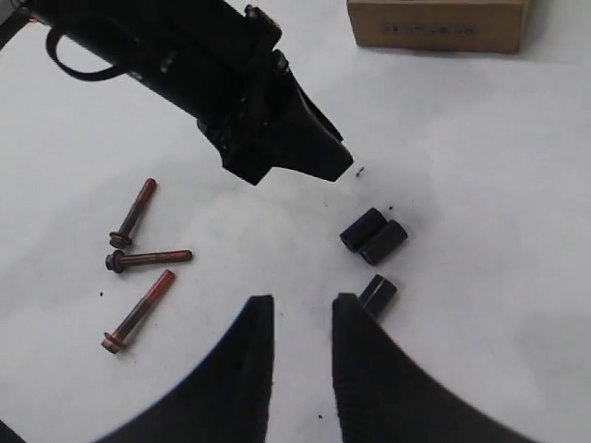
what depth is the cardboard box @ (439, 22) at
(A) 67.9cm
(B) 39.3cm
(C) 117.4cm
(B)
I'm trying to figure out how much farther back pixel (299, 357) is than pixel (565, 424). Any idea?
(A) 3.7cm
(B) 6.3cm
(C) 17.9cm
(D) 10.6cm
(B)
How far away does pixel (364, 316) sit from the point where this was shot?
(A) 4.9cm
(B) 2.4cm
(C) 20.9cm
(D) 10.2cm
(D)
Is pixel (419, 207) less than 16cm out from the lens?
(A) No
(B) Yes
(A)
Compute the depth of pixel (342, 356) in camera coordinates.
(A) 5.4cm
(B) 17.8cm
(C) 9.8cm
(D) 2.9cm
(C)
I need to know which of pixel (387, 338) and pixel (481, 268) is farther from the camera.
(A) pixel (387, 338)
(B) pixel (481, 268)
(B)
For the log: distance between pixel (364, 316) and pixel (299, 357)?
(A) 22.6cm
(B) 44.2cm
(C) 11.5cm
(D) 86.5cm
(A)
